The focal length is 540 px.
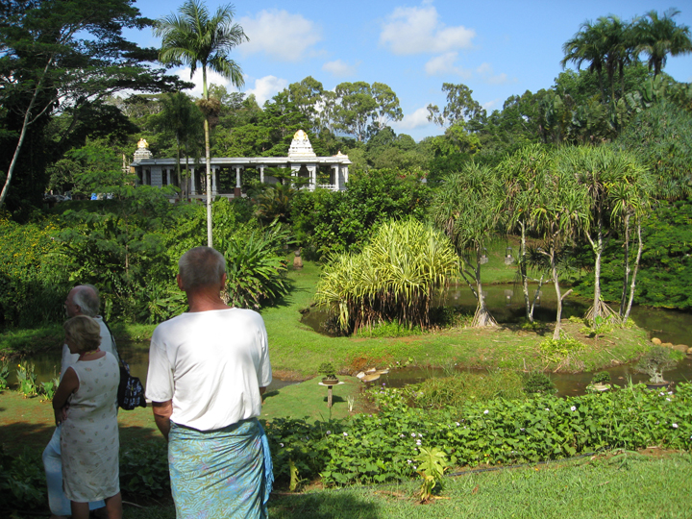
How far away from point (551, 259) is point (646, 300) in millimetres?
7856

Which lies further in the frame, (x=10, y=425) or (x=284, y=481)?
(x=10, y=425)

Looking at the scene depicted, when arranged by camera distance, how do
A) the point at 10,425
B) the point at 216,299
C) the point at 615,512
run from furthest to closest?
the point at 10,425 → the point at 615,512 → the point at 216,299

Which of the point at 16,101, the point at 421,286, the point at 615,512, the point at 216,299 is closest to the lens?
the point at 216,299

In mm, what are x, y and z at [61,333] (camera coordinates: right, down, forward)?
(-7481, 1962, 14125)

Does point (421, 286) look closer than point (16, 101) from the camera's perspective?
Yes

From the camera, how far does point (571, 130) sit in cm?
3212

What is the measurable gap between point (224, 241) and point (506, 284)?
46.2ft

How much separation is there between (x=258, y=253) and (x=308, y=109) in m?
51.2

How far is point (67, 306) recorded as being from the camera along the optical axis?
3789 mm

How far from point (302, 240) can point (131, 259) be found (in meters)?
9.35

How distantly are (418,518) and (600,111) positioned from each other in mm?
31602

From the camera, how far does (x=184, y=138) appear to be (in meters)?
27.8

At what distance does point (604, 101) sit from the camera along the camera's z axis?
38125 mm

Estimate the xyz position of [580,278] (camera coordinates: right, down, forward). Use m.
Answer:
(8.33, 0.66, 19.02)

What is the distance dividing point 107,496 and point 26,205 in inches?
896

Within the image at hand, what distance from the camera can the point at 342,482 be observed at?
4934 mm

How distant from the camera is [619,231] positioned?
14.0 metres

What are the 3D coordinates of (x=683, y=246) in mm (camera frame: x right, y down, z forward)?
(11212, -431, 17797)

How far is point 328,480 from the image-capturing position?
504 cm

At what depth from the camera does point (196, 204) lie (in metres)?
20.8

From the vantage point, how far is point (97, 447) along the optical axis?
350cm

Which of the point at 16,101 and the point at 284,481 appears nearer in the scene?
the point at 284,481
